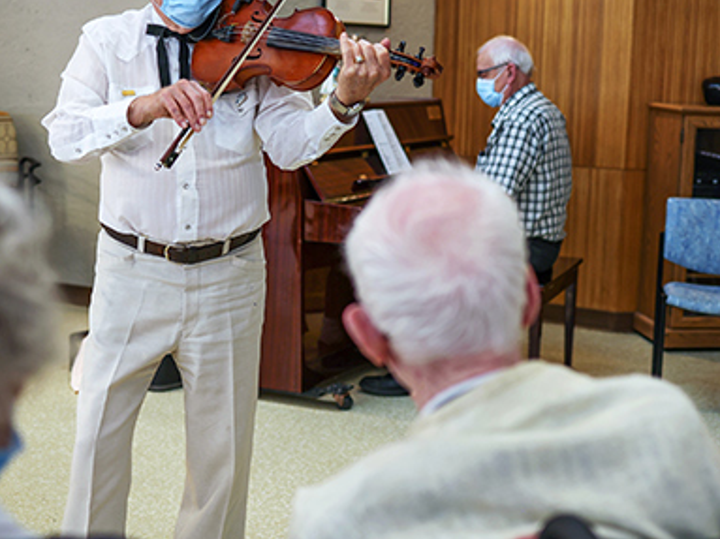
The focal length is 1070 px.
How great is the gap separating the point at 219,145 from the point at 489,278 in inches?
51.4

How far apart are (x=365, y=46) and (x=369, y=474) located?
1.40m

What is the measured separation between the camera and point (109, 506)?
235 cm

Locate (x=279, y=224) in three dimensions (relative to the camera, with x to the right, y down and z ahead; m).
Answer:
(-0.31, -0.17, 4.13)

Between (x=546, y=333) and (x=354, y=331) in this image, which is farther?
(x=546, y=333)

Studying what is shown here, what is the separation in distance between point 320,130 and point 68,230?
348 cm

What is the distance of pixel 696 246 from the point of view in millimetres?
4453

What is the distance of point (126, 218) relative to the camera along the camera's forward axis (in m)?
2.30

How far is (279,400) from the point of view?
4.22m

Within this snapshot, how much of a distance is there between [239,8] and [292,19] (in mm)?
238

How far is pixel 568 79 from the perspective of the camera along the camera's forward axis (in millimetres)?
5370

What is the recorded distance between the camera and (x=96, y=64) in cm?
231

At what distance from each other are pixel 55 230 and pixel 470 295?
187 inches

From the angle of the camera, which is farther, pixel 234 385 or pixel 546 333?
pixel 546 333

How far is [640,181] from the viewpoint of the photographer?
209 inches

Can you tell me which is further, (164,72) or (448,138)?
(448,138)

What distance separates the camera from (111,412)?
7.59 ft

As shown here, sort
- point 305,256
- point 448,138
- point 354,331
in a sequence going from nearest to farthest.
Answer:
point 354,331 → point 305,256 → point 448,138

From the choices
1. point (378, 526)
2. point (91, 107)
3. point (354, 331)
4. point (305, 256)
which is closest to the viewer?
point (378, 526)

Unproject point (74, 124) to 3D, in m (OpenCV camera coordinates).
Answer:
(-0.60, -0.30, 2.25)

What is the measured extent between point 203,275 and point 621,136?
3.43 m

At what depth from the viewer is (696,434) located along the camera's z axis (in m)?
1.11

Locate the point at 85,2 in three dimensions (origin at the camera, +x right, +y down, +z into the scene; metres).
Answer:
(-1.28, -1.24, 4.97)
